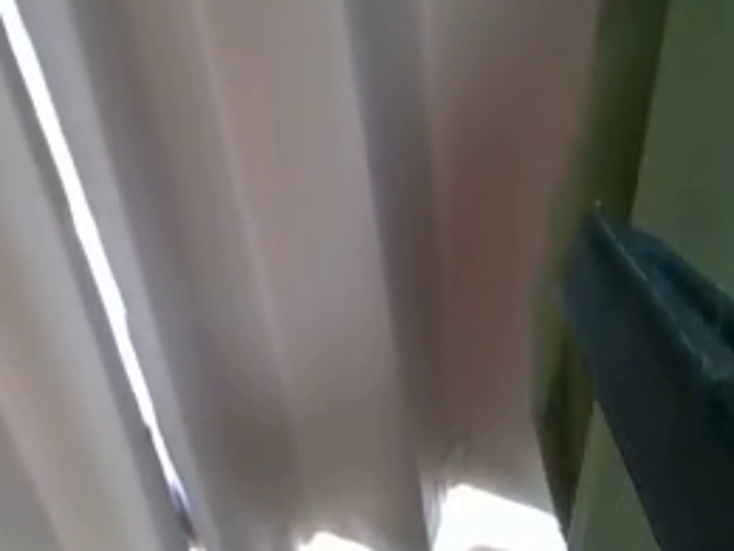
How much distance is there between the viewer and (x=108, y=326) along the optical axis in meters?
0.59

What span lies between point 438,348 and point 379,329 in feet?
0.23

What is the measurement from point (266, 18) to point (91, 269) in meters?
0.19

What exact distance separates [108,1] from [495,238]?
1.072ft

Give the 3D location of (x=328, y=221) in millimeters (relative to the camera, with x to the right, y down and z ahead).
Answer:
(-26, -35, 596)

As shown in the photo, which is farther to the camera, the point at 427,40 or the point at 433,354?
the point at 433,354

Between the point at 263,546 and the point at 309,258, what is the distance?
0.31 m

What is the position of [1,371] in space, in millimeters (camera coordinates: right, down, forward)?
(-246, 65, 591)

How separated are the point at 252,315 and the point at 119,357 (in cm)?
9.4

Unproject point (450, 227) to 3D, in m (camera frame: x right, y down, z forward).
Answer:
(0.052, -0.033, 0.649)

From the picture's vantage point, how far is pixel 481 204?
646mm

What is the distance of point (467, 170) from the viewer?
0.62m

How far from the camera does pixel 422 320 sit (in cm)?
68.2

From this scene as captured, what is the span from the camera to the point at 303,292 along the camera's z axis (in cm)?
63.0

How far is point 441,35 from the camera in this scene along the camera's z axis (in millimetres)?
545

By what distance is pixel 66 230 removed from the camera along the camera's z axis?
1.739 feet

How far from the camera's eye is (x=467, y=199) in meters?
0.64

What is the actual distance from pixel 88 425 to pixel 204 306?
0.13m

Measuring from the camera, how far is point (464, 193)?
634 mm
